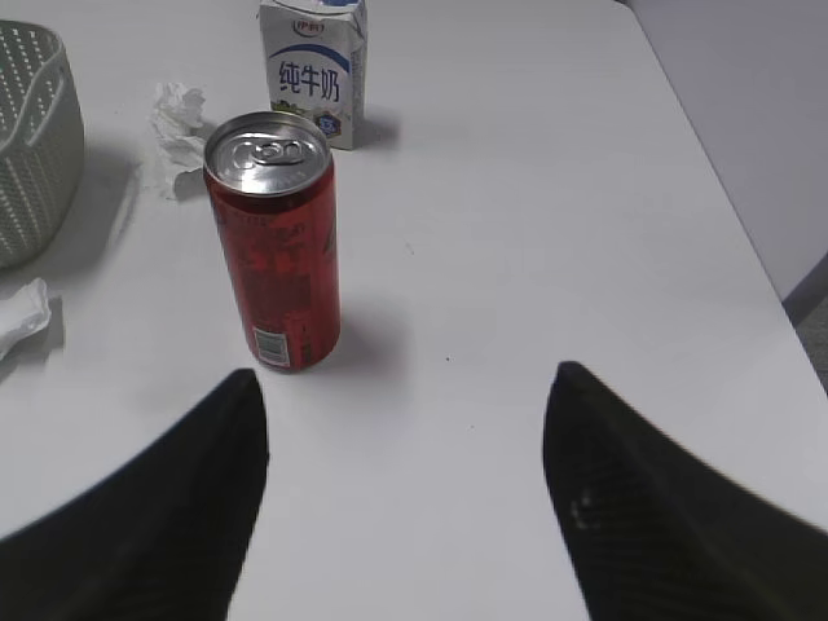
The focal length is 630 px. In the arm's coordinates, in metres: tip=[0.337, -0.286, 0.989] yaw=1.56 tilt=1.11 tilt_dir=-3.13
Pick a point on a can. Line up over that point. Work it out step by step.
Can: pixel (268, 161)
Going straight down, the gripper lands: below the picture
Offset right in the picture ≈ -0.057 m
Offset up in the picture ≈ 0.145 m
Picture right, in the arm's axes = (cos(yaw), sin(yaw)) = (cos(1.56), sin(1.56)) = (0.011, 1.000)
Picture up, in the arm's axes = (-sin(yaw), cos(yaw)) = (-1.000, 0.011)
Move = offset right × picture right + offset up × picture up = -0.057 × (0.011, 1.000) + 0.145 × (-1.000, 0.011) = (-0.146, -0.055) m
Target = tip + move = (0.337, -0.286) + (-0.146, -0.055) = (0.191, -0.341) m
Distance to move = √((-0.146)² + (-0.055)²) = 0.156 m
Already lined up (within 0.02 m)? 0.156 ≥ 0.02, so no
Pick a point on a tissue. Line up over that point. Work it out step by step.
Tissue: pixel (176, 106)
Going straight down, the gripper lands: below the picture
Offset right in the picture ≈ -0.164 m
Offset up in the picture ≈ 0.328 m
Picture right, in the arm's axes = (cos(yaw), sin(yaw)) = (cos(1.56), sin(1.56)) = (0.011, 1.000)
Picture up, in the arm's axes = (-sin(yaw), cos(yaw)) = (-1.000, 0.011)
Move = offset right × picture right + offset up × picture up = -0.164 × (0.011, 1.000) + 0.328 × (-1.000, 0.011) = (-0.330, -0.160) m
Target = tip + move = (0.337, -0.286) + (-0.330, -0.160) = (0.007, -0.446) m
Distance to move = √((-0.330)² + (-0.160)²) = 0.367 m
Already lined up (within 0.02 m)? 0.367 ≥ 0.02, so no
